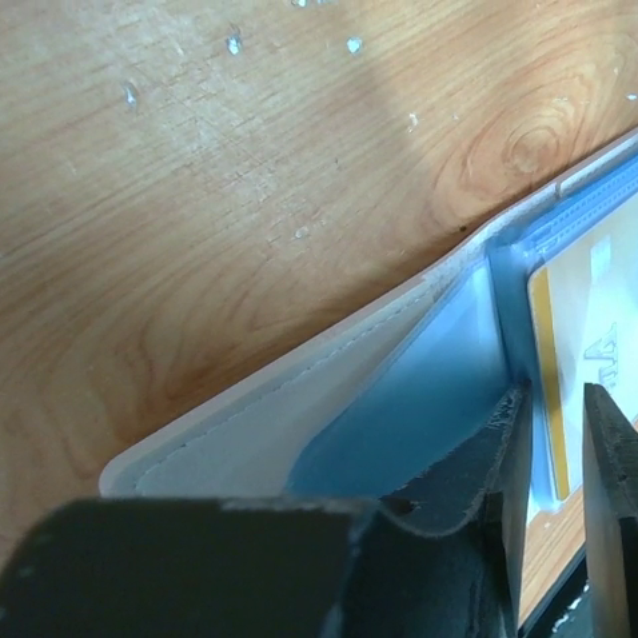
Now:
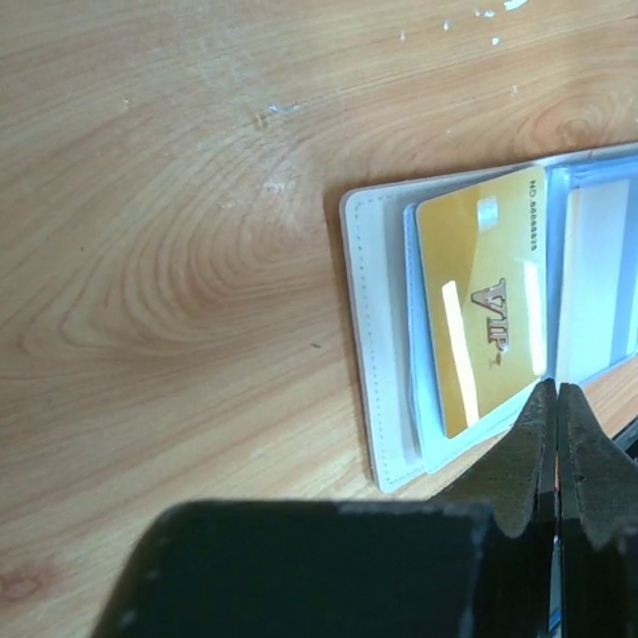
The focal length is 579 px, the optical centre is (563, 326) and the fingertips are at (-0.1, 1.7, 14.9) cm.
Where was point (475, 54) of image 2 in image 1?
[324, 77]
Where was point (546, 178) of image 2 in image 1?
[490, 270]
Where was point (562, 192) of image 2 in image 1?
[520, 281]
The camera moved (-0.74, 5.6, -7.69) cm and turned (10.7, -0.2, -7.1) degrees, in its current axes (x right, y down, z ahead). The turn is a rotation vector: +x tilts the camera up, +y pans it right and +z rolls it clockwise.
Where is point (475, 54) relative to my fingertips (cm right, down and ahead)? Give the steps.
Same point in image 1: (324, 77)
Lens distortion: small
With the camera's turn undone = (324, 77) rotated by (-10.7, 0.2, 7.1) degrees = (365, 172)
Parallax in y = 172 − 54 = 118 px
Pixels from centre = 172 − 326 = -154 px
Depth = (focal length × move down − pixels from centre × move ahead) ÷ parallax = (579 × 5.6 − (-154) × (-7.69)) ÷ 118 = (3242.4 − 1184.26) ÷ 118 = 2058.14 ÷ 118 = 17.4 cm
Right of the camera = (x − centre x) × depth ÷ focal length = (475 − 563) × 17.4 ÷ 579 = -2.6 cm
Down from the camera = (y − centre y) × depth ÷ focal length = (54 − 326) × 17.4 ÷ 579 = -8.2 cm
Offset = (right, down, depth) − fingertips = (-2.6, -8.2, 17.4) − (-0.1, 1.7, 14.9) = (-2.5, -9.9, 2.5) cm
Between the fingers? no
